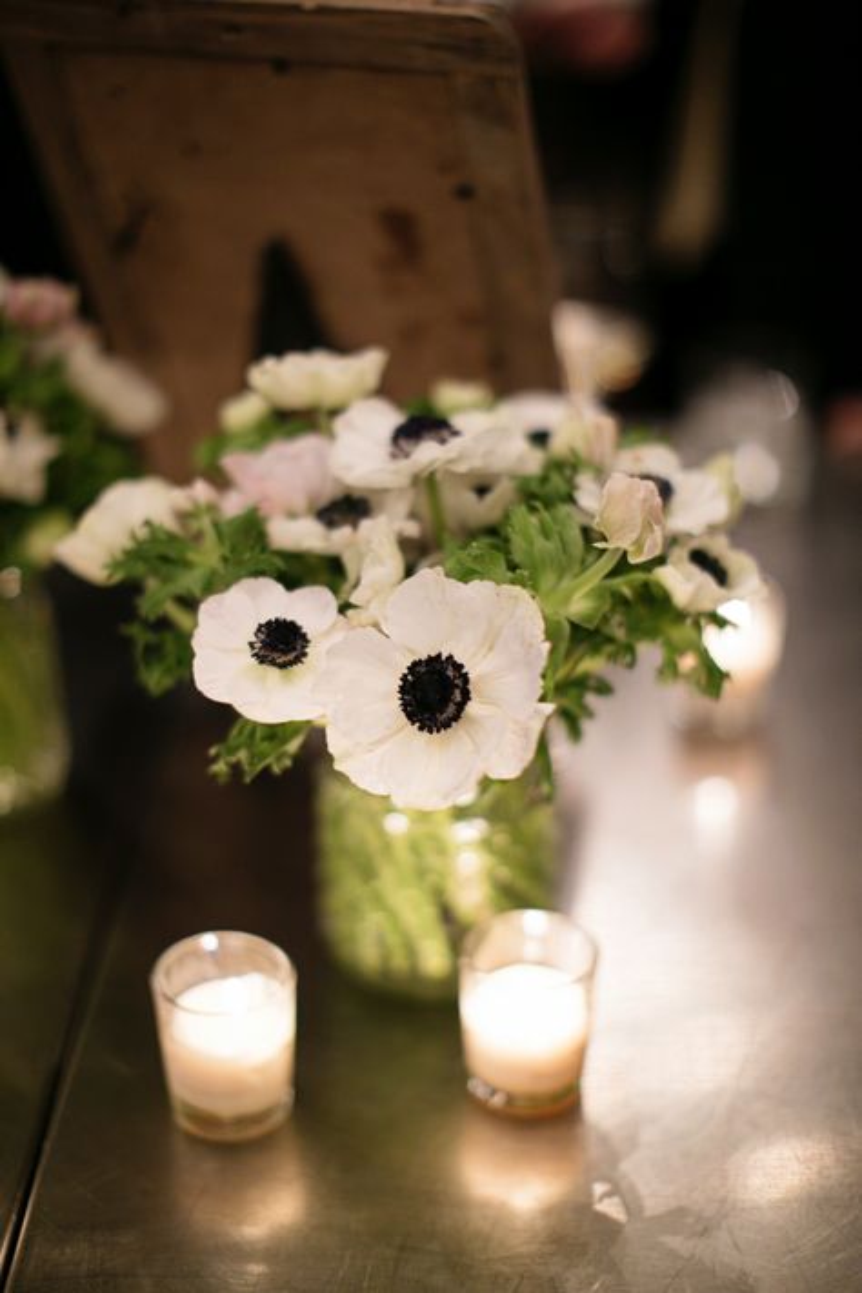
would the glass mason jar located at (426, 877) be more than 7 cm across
yes
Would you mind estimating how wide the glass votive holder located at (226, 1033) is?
4.8 cm
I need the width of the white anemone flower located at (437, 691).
7.7 cm
